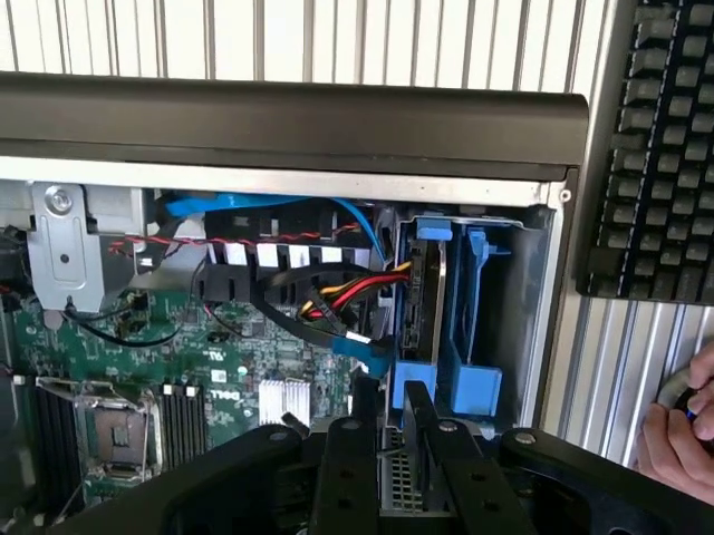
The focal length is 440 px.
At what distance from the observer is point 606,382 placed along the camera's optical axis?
0.394 meters

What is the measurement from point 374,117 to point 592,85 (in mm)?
243

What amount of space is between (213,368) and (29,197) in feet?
0.631

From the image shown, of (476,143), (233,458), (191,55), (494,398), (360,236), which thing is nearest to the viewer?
(233,458)

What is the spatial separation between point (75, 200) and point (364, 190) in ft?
0.658

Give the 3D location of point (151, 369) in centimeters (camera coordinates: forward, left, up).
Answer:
(39.4, 18.5, -8.8)

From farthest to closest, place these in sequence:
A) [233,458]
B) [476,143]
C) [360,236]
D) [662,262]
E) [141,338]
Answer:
1. [141,338]
2. [662,262]
3. [360,236]
4. [476,143]
5. [233,458]

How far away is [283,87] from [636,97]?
0.839ft

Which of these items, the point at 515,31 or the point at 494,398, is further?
the point at 515,31

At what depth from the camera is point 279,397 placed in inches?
15.10

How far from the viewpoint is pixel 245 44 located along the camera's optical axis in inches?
13.67

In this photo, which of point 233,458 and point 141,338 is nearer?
point 233,458

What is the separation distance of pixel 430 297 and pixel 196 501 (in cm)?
16.2

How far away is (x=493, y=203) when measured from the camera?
0.192m

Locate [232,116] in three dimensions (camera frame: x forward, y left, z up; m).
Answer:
(0.190, 0.054, 0.068)

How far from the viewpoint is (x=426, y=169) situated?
0.190m

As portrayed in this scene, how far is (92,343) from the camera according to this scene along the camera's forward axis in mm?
391

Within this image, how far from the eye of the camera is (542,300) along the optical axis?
205 mm

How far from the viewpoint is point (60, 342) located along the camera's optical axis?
15.48 inches

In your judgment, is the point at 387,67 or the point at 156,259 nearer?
the point at 156,259

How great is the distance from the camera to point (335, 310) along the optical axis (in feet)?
0.615

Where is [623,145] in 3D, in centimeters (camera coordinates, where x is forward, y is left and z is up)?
(32.4, -19.8, 9.5)
